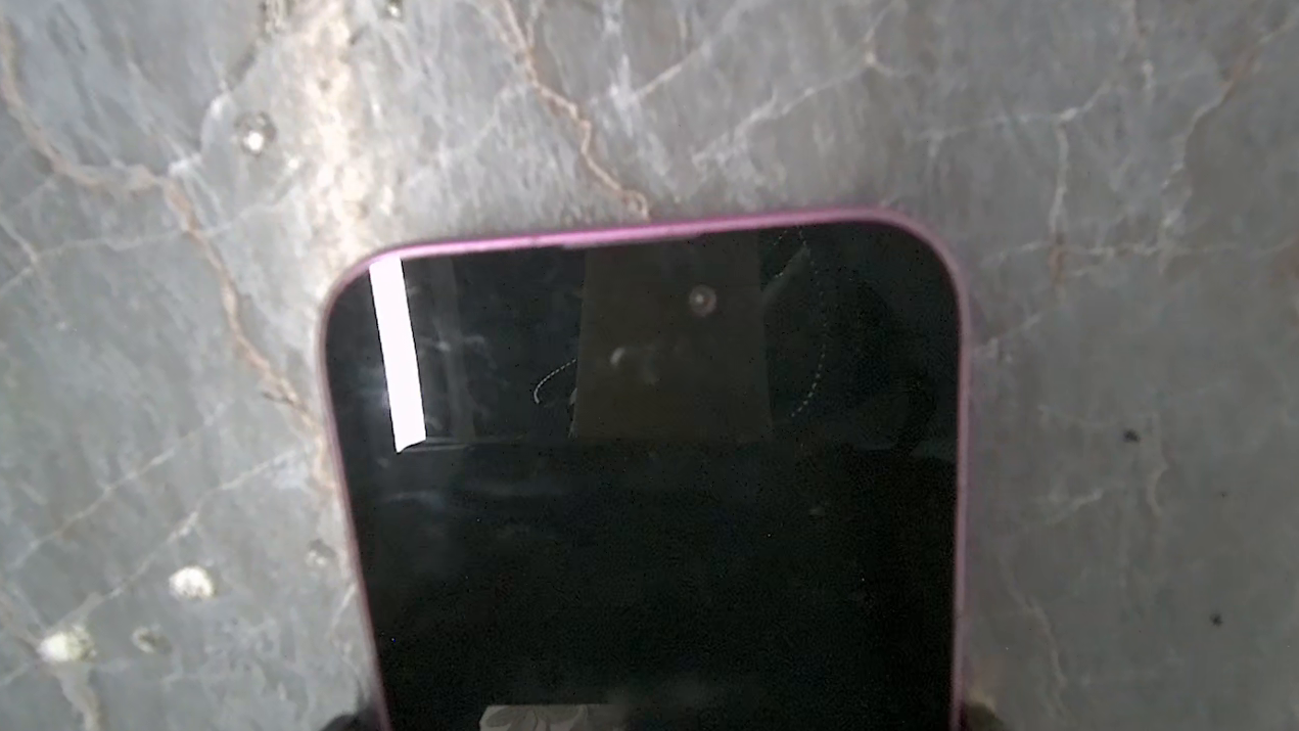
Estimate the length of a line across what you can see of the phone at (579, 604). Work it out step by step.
Actual span ≈ 7.1 cm
Opposite edges: (366, 604), (957, 604)
Apparent span = 957 − 366 = 591 px
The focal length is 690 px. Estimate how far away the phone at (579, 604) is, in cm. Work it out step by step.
Depth = focal length × actual span / apparent span = 690 × 7.1 / 591 = 8.3 cm
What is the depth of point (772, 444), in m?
0.079
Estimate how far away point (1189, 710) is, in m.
0.097
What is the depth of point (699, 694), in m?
0.086
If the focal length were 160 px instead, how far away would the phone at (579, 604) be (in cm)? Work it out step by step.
Depth = focal length × actual span / apparent span = 160 × 7.1 / 591 = 1.9 cm
